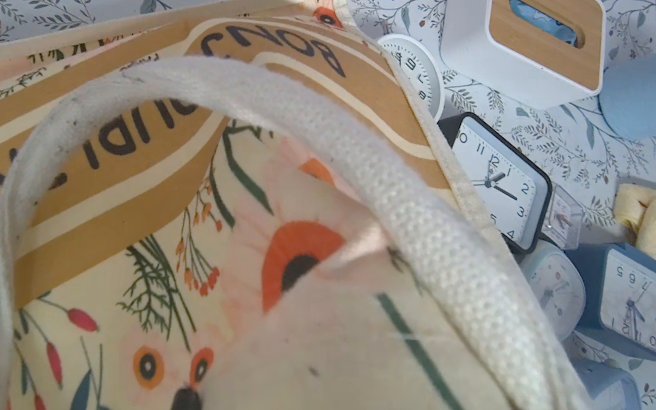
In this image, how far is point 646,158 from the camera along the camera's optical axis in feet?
2.304

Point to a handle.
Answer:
(394,177)

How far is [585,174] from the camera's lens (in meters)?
0.634

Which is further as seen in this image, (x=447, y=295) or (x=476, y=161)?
(x=476, y=161)

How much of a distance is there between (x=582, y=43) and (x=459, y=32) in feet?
0.483

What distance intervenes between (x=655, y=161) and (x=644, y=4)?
0.224 meters

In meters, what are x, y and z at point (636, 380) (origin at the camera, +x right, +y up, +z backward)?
(0.366, -0.203, -0.646)

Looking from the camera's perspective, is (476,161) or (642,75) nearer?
(476,161)

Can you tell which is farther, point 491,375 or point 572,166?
point 572,166

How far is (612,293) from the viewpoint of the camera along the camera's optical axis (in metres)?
0.579

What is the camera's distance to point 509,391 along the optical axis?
0.260 ft

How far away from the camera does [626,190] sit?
0.657 metres

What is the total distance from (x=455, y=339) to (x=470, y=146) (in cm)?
43.5

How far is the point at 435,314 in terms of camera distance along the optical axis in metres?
0.084

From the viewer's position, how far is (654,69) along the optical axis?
0.627 metres

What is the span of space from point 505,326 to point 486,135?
44.6 cm

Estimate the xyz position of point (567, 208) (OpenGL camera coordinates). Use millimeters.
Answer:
(284, -1, -610)

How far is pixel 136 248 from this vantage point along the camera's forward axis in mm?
165
